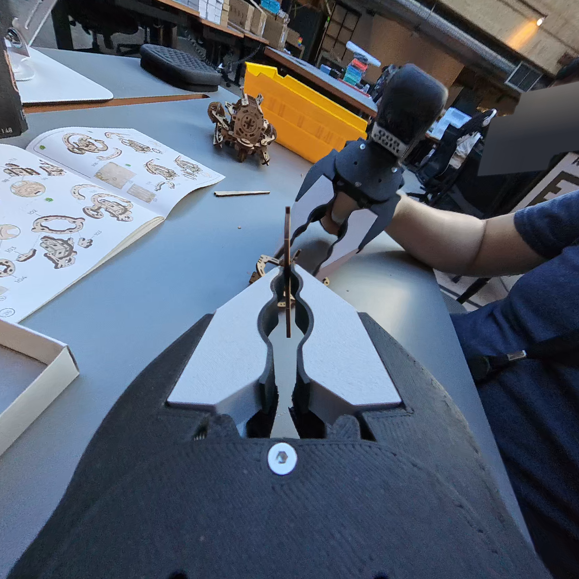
Depth of the grey table at [194, 282] from the viewer?
A. 29.2 in B. 8.3 in C. 15.6 in D. 54.8 in
B
Would the open instruction booklet at [93, 194] be farther from the viewpoint than the point at [253, 191]?
A. Yes B. No
B
Let me know the depth of the wooden stick at [241, 193].
A. 24.4 in B. 13.3 in
B
Next: depth of the point at [463, 150] minus depth of the yellow bin at [301, 116].
A. 89.8 in B. 42.2 in C. 406.1 in D. 191.0 in
A
camera to the point at [360, 140] distance pls
A. 26.9 in B. 16.4 in C. 6.1 in D. 10.0 in
D
how far is the yellow bin at [301, 116] from the grey table at [194, 282] in real life
A. 18.8 in B. 34.9 in
A
How much farther from the viewer is the point at [346, 126] than the point at [102, 564]?
A. 9.4 in B. 35.1 in C. 18.2 in
C
